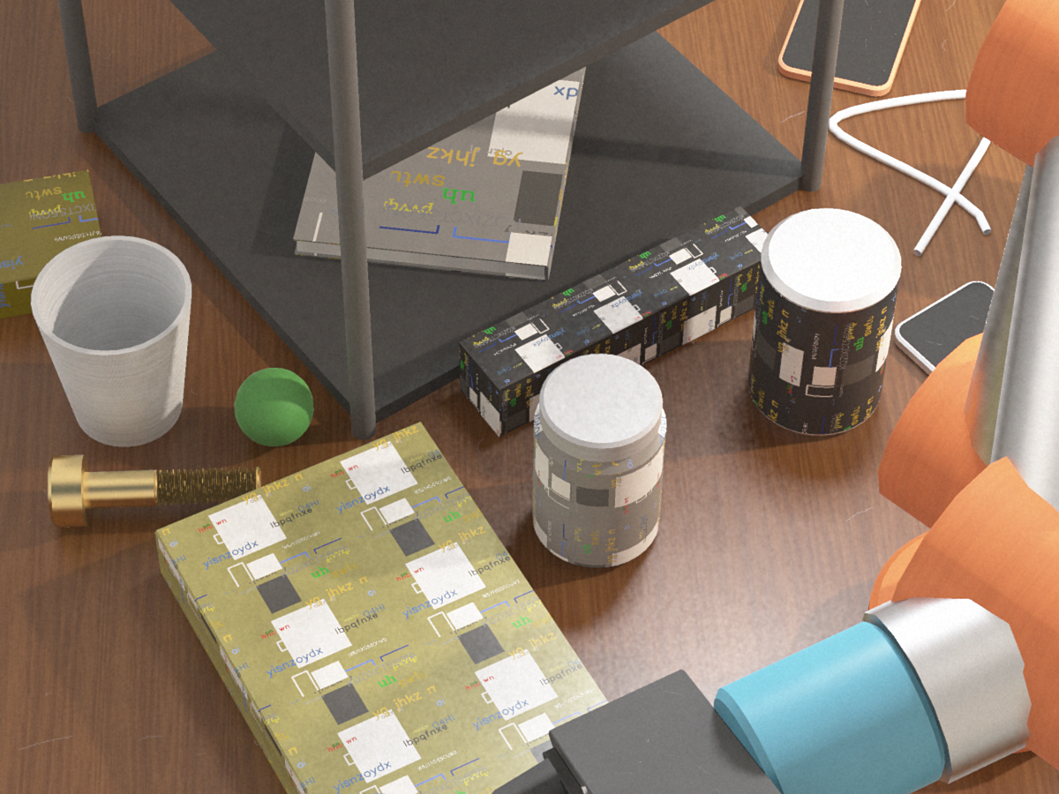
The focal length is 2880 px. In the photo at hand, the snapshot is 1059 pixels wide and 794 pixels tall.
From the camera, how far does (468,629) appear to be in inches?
57.13

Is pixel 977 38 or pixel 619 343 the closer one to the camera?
pixel 619 343

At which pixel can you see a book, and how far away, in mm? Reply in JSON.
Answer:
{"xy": [376, 626], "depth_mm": 1452}

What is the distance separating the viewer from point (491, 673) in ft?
4.705

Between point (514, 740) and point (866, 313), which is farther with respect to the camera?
point (866, 313)

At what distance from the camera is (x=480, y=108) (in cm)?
145.7

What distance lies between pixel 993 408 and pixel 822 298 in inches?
8.06

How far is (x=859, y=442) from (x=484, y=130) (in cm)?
30.0

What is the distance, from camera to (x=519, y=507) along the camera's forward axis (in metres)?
1.546

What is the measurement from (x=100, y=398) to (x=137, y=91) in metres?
0.274

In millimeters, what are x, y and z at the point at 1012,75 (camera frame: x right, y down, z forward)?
(198, -132, 1179)

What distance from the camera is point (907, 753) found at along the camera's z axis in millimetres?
1098

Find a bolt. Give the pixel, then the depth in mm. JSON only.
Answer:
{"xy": [135, 488], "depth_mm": 1518}

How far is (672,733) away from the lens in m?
1.129

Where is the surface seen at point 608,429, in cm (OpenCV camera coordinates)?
(4.0, 1.6, 144.6)

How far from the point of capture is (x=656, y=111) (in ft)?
5.658

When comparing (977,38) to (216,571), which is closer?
(216,571)

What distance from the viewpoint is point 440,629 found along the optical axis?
4.760 ft

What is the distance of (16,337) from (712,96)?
0.440 m
